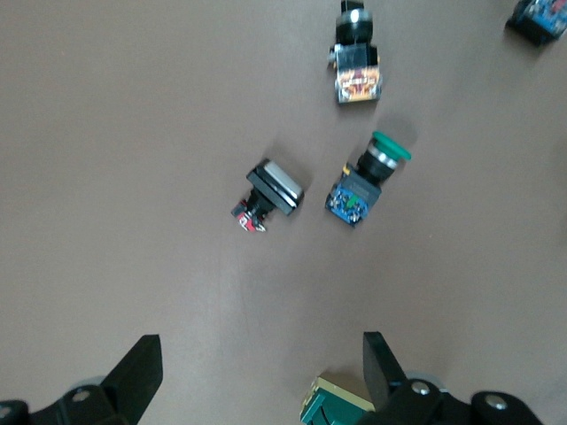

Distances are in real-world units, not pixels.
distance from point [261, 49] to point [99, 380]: 419 millimeters
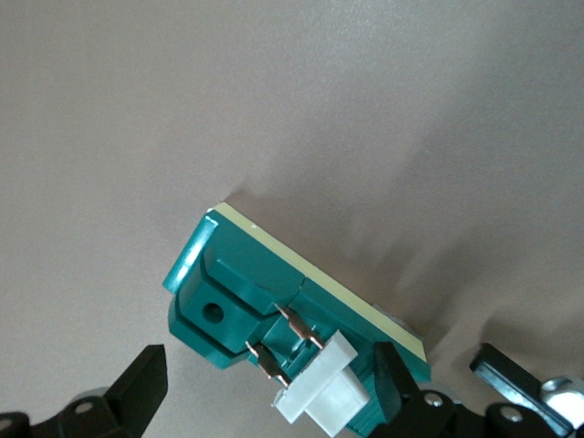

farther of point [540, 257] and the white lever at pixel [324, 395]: Point [540, 257]
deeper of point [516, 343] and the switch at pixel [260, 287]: Point [516, 343]
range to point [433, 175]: 152 millimeters
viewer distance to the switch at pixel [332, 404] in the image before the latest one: 346 millimeters
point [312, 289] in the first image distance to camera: 347 millimeters
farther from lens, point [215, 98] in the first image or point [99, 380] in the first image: Point [99, 380] in the first image
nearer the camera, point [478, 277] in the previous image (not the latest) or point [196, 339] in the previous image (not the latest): Point [478, 277] in the previous image (not the latest)
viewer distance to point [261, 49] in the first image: 295 millimeters
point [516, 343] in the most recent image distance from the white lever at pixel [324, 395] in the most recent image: 98 millimeters
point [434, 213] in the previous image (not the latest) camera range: 312 millimeters
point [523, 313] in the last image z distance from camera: 158 millimeters
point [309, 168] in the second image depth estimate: 162 millimeters
